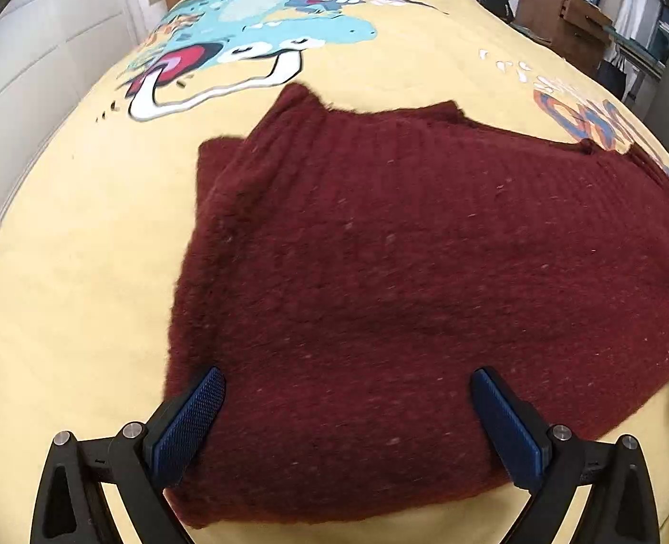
Prompt: Would pixel <355, 85> be more than 12 cm from the camera in this shot? Write 1 for yes and 0 for no.
Response: 1

Prompt: Range to pixel <169, 155>?
Response: approximately 21.5 cm

Prompt: How far from pixel <515, 378> is pixel <169, 155>?
Response: approximately 28.9 cm

Prompt: Depth to pixel <536, 300>, please.
Response: approximately 11.8 cm

Prompt: Which of pixel <184, 121> or pixel <515, 378> is the shorter distance from the camera?
Response: pixel <515, 378>

Prompt: Is pixel <369, 195> or pixel <390, 393> the nearer one?
Response: pixel <390, 393>

Prompt: How far apart, point to point, are pixel <536, 300> and pixel <369, 195>?
Response: approximately 9.8 cm

